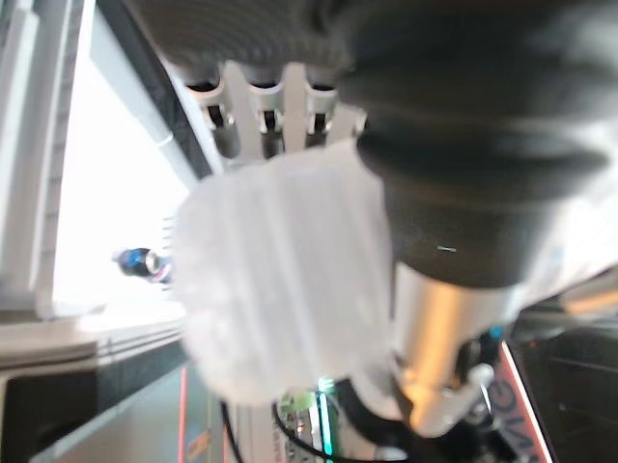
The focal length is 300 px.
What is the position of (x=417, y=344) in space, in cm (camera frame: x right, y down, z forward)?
(3.1, 3.0, 9.3)

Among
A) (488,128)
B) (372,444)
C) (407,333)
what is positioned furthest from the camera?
(372,444)

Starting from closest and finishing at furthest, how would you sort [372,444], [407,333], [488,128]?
[488,128]
[407,333]
[372,444]

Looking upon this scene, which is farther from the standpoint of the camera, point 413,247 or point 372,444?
point 372,444

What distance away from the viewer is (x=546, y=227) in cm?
6.8

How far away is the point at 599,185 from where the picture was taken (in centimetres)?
6.9

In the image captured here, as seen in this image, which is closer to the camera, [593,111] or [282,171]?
[593,111]

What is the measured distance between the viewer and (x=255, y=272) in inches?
4.33

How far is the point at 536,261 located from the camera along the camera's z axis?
0.232 ft

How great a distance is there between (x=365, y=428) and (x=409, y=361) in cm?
7.3

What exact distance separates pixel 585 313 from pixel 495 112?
0.506ft

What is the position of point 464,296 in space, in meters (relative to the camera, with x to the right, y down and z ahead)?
(0.036, 0.012, 0.073)

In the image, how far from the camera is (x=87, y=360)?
161 millimetres

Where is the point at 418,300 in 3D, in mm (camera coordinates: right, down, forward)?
(28, 14, 82)

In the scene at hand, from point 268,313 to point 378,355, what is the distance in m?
0.04

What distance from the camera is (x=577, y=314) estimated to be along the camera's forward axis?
0.15 meters

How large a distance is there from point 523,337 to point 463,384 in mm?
97

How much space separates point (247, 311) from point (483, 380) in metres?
0.09

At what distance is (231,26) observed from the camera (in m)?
0.06

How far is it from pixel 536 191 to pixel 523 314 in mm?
131

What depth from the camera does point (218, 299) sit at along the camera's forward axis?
0.362 ft

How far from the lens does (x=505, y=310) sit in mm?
75

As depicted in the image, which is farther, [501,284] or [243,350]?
[243,350]
